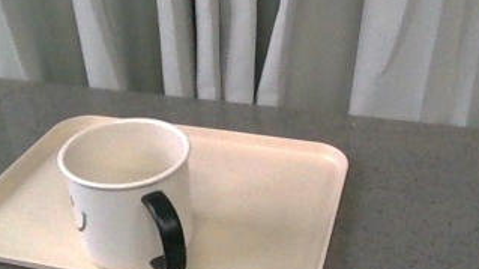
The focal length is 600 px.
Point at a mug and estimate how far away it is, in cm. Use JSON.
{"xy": [126, 166], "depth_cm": 47.5}
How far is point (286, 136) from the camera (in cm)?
63.8
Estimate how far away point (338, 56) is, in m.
0.65
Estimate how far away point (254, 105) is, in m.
0.70
